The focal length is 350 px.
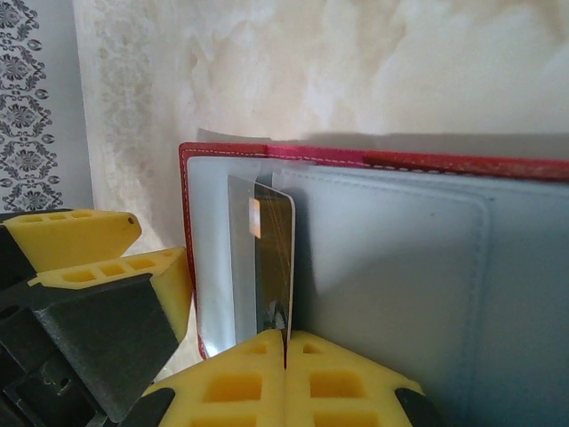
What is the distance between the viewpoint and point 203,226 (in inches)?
5.88

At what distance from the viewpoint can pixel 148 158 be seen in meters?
0.22

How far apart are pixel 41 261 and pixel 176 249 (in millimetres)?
78

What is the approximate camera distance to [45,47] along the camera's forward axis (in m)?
0.45

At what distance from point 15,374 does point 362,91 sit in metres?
0.13

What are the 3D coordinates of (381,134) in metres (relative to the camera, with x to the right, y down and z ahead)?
(0.021, -0.017, 0.074)

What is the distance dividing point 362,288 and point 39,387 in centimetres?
11.3

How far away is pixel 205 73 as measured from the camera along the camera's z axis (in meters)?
0.14

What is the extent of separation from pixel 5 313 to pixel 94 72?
0.31 metres

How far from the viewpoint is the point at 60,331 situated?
0.11 meters

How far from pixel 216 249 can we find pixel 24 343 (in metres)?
0.07

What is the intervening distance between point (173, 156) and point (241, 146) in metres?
0.08

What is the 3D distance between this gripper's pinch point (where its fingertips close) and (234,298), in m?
0.05

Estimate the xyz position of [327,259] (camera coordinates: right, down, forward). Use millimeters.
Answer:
(11, 10, 88)

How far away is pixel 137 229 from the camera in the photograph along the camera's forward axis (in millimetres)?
211

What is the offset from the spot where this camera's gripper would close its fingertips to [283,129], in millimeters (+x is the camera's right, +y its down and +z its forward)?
(-1, -61, 9)

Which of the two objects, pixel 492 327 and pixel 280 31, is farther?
pixel 280 31

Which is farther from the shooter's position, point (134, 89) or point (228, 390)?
point (134, 89)

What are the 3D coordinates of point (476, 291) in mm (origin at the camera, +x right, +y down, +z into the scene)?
(33, 13, 59)

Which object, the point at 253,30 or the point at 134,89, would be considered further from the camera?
the point at 134,89

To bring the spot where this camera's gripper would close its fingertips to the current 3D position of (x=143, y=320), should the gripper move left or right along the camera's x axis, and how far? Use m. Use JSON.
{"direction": "left", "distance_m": 0.053}

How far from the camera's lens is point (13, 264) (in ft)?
0.56

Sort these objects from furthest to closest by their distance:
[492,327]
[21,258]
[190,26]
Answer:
1. [21,258]
2. [190,26]
3. [492,327]

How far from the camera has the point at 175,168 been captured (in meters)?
0.18

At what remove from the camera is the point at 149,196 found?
9.22 inches

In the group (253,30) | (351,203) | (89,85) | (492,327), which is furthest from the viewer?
(89,85)

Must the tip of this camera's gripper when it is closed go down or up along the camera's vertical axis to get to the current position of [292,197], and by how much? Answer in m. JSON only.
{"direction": "up", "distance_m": 0.041}
